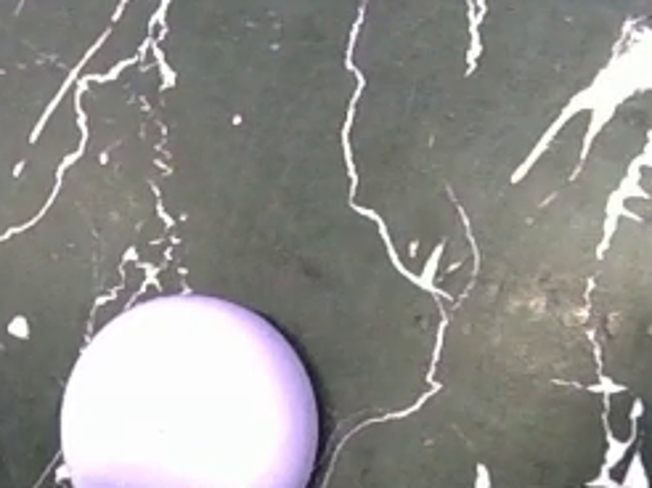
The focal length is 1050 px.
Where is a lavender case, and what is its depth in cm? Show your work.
Location: (192, 425)
Opposite edges: (59, 428), (319, 428)
Span in the image = 319 − 59 = 260 px
Physical span ≈ 4.9 cm
Depth = focal length × physical span / span in the image = 1050 × 4.9 / 260 = 19.8 cm
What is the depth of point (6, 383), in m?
0.221
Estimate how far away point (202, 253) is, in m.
0.207
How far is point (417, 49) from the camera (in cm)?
19.3
